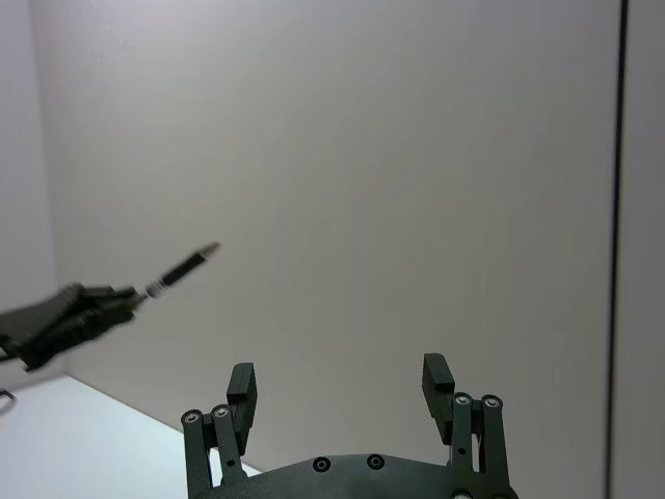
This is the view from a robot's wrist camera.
(1) Depth check: which is nearer the camera, the spot at x=71, y=17 or the spot at x=283, y=413? Tell me briefly.
Solution: The spot at x=283, y=413, I think.
(2) Please compare the spot at x=421, y=412 and the spot at x=98, y=62 and say which is nearer to the camera. Tell me briefly.
Solution: Going with the spot at x=421, y=412.
(3) Camera-to-spot at x=537, y=333 range? Answer in a sentence.
Solution: The depth is 321 millimetres.
(4) Would the spot at x=349, y=48 be more than 200 millimetres from the camera in this shot? True or false?
Solution: true
(5) What's the length of the vector from the spot at x=421, y=412 to the spot at x=355, y=340? Tell me briefly.
Solution: approx 95 millimetres
